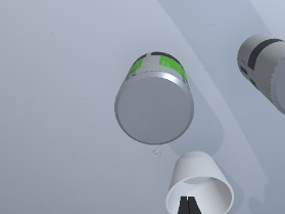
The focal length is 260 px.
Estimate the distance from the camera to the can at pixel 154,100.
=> 22.7 centimeters
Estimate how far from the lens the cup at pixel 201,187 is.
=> 37.8 centimeters
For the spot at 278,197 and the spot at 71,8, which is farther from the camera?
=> The spot at 278,197
